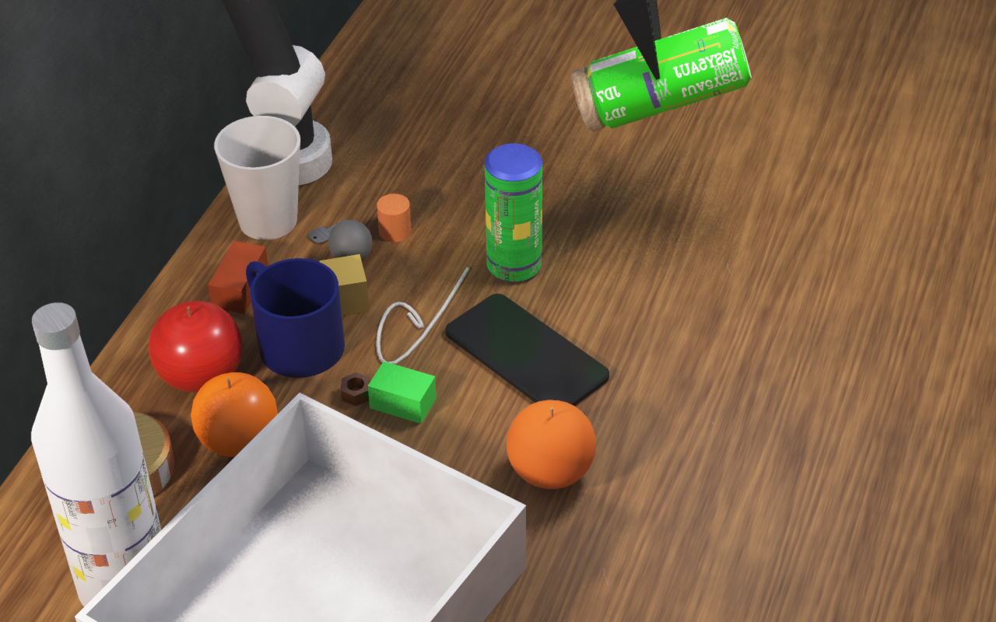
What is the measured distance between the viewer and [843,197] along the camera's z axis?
174.1 cm

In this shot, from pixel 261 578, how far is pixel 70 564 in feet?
0.502

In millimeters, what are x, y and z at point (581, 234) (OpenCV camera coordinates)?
(83, -76, 1707)

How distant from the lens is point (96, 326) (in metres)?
2.234

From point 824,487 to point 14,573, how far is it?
0.679 meters

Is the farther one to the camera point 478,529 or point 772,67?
point 772,67

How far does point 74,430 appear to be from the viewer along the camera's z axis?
1241mm

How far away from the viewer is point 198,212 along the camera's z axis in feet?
8.005

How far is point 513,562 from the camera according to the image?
1382 millimetres

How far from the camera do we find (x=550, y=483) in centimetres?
144.1

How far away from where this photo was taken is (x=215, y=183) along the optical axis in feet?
8.104

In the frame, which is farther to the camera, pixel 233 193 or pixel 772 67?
pixel 772 67

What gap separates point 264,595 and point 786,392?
49.9cm

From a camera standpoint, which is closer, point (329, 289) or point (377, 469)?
point (377, 469)

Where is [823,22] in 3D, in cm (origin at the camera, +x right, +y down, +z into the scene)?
(37.0, -32.8, 196.1)

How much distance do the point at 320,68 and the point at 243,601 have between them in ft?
1.918

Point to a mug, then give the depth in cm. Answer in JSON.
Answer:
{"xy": [297, 335], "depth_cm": 153.3}

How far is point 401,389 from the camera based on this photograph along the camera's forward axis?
4.984ft
